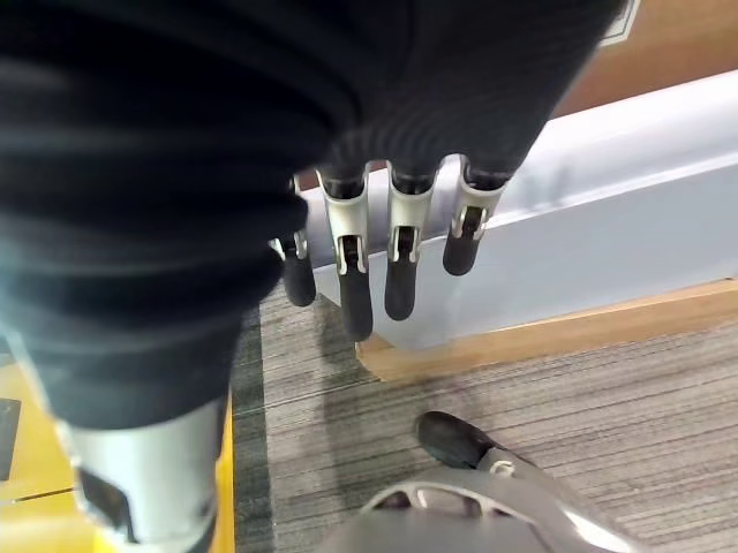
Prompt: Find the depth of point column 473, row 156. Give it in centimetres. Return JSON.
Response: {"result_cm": 10}

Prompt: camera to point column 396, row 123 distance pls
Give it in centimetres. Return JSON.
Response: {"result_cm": 8}

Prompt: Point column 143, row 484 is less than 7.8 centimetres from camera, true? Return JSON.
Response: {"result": false}

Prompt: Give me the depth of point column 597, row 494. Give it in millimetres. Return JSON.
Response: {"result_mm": 504}

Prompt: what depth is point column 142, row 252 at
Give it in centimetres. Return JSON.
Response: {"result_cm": 6}

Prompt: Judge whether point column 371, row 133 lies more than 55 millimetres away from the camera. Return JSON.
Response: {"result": true}

